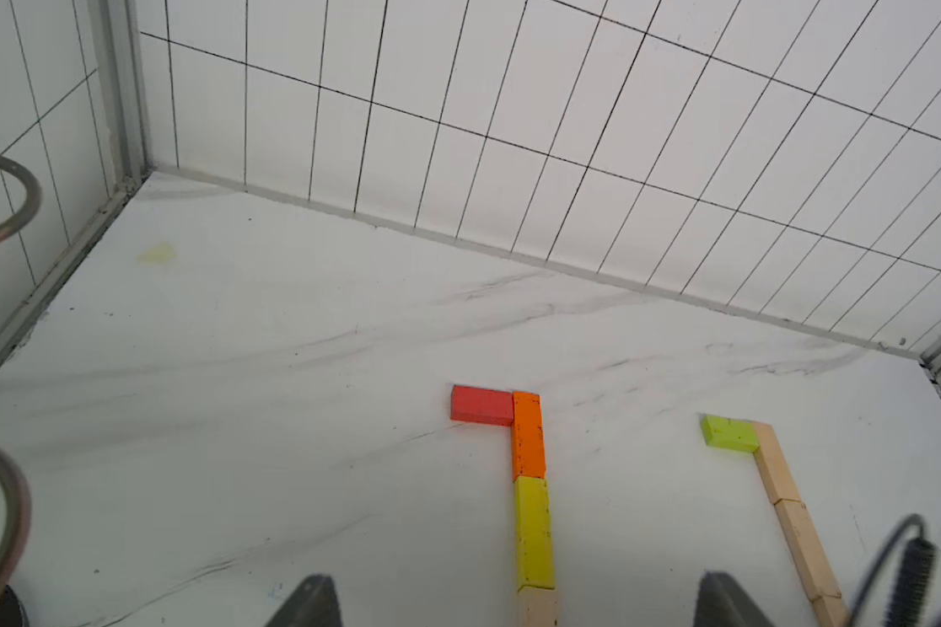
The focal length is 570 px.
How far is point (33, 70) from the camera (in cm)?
49.1
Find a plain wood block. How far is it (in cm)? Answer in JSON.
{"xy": [772, 462], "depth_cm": 61.6}
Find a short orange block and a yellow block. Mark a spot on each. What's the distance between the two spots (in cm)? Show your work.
Short orange block: at (524, 403), depth ≈ 56.1 cm
Yellow block: at (536, 560), depth ≈ 46.1 cm
Difference across the image ≈ 9.9 cm
Depth difference = 56.1 − 46.1 = 10.0 cm
Straight-line distance = √(difference across the image² + depth difference²) = √(9.9² + 10.0²) = 14.1 cm
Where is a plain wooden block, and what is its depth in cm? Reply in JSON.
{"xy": [794, 518], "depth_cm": 57.4}
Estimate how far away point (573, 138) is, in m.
0.66
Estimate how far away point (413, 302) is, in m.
0.62
